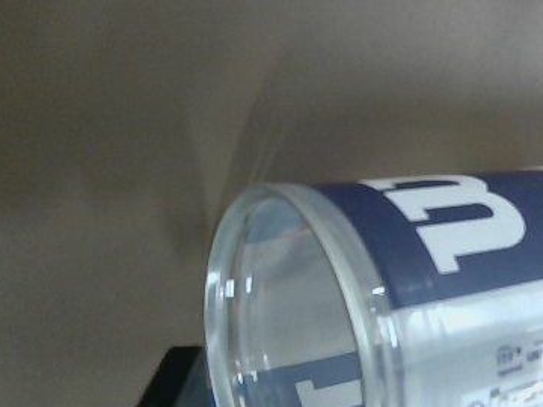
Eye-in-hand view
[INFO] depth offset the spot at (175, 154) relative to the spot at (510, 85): -0.037 m
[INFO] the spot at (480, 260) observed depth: 0.149 m
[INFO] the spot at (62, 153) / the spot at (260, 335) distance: 0.070 m
